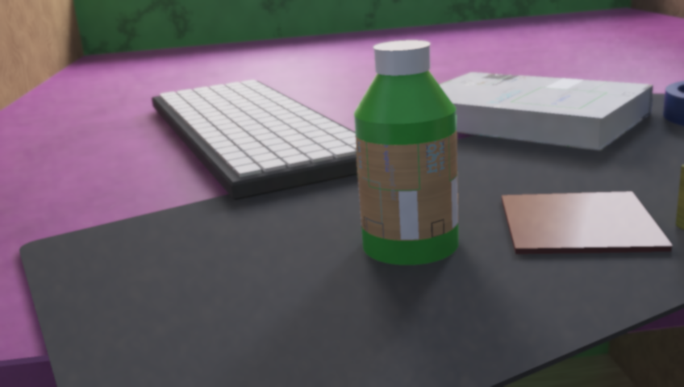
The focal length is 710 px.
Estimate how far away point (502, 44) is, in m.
1.076
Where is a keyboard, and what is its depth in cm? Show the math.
Position in the image: (258, 137)
Edge pixels: (188, 148), (343, 125)
Apparent span = sqrt((343 - 188)^2 + (148 - 125)^2) = 157 px
Physical span: about 13.7 cm
Depth = focal length * physical span / apparent span = 710 * 13.7 / 157 = 62.0 cm
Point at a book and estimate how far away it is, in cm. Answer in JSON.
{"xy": [548, 108], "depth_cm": 58.7}
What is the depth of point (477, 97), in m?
0.643
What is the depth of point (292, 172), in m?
0.522
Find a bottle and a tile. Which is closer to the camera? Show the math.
Bottle: pixel (406, 160), depth: about 37.3 cm
Tile: pixel (581, 224), depth: about 41.9 cm
Compare the depths: 37.3 < 41.9
Answer: bottle
